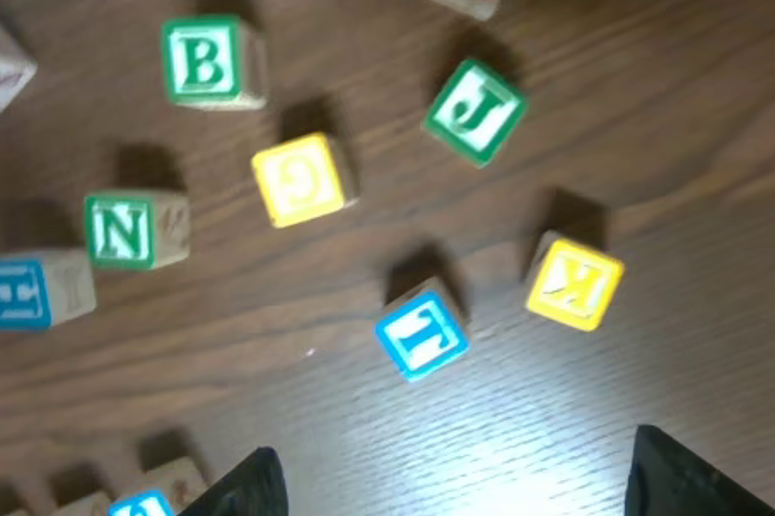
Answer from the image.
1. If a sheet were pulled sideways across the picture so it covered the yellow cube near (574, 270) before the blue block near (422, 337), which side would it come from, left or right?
right
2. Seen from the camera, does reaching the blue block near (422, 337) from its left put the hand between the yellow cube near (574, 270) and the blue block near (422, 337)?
no
